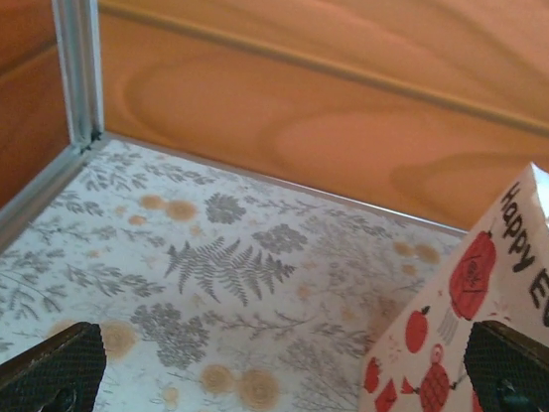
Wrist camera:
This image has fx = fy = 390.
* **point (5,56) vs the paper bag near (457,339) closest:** paper bag near (457,339)
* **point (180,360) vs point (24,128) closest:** point (180,360)
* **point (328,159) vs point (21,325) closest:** point (21,325)
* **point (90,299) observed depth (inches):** 15.4
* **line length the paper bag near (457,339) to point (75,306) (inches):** 13.5
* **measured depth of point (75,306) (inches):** 15.1
